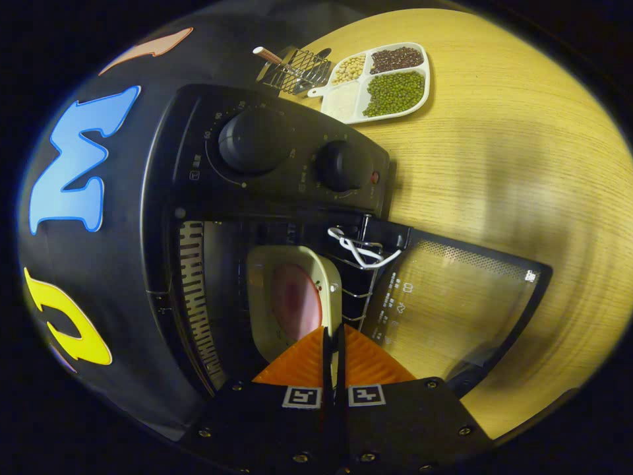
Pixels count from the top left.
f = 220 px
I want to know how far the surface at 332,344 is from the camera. 11.8 cm
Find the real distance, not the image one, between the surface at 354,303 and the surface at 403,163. 15.2 cm
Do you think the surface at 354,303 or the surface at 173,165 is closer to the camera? the surface at 173,165
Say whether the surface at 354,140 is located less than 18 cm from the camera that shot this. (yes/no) yes
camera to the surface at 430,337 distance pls 14.5 cm
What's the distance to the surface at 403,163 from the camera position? 18.1 cm
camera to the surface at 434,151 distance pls 15.4 cm
